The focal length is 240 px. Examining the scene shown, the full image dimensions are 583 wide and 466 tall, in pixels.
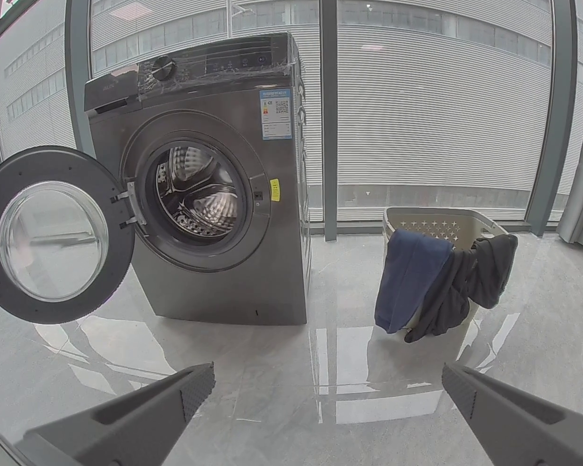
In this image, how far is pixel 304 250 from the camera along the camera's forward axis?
73.1cm

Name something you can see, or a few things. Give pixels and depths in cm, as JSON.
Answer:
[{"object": "basket", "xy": [435, 225], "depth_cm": 79.9}, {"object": "blue garment", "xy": [405, 278], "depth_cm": 57.8}]

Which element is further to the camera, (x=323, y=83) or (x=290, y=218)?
(x=323, y=83)

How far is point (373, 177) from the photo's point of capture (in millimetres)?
1339

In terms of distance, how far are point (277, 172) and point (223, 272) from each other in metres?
0.349

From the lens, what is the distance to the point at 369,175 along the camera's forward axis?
4.387ft

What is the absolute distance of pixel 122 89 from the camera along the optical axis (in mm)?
510

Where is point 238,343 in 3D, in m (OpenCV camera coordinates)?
(-0.181, 0.364, 0.768)

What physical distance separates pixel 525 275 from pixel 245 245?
1310 mm

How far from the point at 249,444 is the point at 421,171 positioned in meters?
1.477

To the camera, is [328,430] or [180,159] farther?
[180,159]

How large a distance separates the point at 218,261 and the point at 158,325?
1.406 ft

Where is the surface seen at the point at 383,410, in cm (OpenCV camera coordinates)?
(22.5, 45.5, 50.7)

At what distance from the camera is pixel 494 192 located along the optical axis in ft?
4.196

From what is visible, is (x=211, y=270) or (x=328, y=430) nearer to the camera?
(x=328, y=430)

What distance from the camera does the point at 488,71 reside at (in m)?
0.973

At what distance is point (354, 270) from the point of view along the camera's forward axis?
1089 millimetres

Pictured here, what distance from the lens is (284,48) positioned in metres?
0.448
